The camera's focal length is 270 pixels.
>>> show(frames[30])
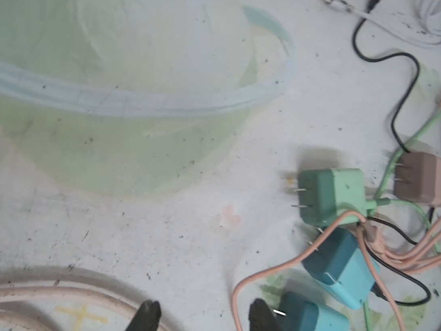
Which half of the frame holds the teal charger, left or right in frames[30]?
right
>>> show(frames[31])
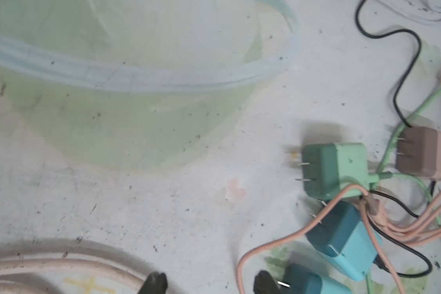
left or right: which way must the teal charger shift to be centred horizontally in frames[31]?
left
